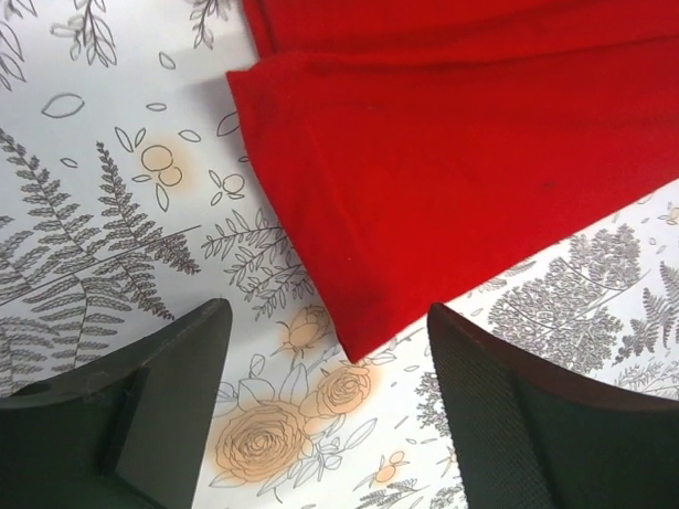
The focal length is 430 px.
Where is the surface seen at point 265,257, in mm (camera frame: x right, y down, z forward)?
(-26, 1, 154)

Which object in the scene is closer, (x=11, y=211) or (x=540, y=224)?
(x=11, y=211)

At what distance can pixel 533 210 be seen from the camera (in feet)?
0.641

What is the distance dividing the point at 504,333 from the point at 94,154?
0.197m

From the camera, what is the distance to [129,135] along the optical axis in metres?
0.124

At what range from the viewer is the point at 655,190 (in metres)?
0.222

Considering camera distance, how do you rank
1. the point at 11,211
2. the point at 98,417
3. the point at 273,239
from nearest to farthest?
the point at 98,417
the point at 11,211
the point at 273,239

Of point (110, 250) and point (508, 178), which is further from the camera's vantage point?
point (508, 178)

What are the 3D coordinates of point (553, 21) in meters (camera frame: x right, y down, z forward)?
(0.081, -0.088, 0.164)

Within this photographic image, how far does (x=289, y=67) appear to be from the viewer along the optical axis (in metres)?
0.128

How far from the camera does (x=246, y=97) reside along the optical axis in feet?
0.417

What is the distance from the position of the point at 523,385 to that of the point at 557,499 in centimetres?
1.8

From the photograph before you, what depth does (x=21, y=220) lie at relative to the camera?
0.393 feet

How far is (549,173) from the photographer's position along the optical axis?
191 mm

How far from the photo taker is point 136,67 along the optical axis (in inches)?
4.67

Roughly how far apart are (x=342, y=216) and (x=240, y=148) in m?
0.043

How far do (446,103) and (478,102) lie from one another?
0.048 feet

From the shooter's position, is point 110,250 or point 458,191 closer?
point 110,250

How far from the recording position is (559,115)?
183 millimetres

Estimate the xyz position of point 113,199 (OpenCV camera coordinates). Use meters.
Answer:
(-0.068, -0.017, 0.128)

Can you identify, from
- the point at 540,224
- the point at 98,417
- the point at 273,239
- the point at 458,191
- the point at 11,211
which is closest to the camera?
the point at 98,417

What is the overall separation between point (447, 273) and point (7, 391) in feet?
0.548

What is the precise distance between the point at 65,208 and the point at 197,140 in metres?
0.043
